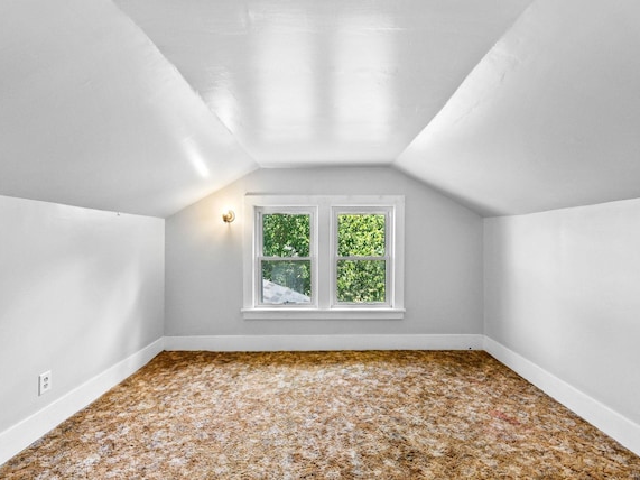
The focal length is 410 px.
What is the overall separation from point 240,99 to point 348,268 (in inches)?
109

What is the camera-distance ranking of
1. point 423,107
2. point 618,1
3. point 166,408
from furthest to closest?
point 166,408
point 423,107
point 618,1

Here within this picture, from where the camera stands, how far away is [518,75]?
1750mm

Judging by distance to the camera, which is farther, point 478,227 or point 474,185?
point 478,227

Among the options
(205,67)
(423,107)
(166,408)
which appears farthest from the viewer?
(166,408)

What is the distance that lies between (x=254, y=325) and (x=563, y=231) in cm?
316

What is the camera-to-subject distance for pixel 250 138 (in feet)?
10.6

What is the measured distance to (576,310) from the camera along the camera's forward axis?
2.95 m

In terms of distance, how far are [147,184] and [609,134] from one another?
3.04 metres

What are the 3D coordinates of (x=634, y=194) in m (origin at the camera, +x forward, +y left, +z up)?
(2.32, -1.83, 0.26)

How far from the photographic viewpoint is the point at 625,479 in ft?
6.94

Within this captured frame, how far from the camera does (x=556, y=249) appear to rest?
126 inches

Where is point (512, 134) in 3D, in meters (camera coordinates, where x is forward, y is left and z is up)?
(2.30, -1.10, 0.61)

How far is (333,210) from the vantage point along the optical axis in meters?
4.68

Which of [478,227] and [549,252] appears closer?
[549,252]

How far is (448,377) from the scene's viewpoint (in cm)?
368

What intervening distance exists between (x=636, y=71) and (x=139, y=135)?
2390 mm

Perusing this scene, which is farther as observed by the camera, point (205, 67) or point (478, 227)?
point (478, 227)

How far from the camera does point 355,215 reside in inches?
186

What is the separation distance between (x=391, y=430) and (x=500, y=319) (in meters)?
2.05

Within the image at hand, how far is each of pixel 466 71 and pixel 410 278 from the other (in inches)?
116

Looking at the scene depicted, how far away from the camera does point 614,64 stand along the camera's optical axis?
140cm

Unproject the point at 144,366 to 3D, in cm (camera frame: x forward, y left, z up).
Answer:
(405, 174, -125)
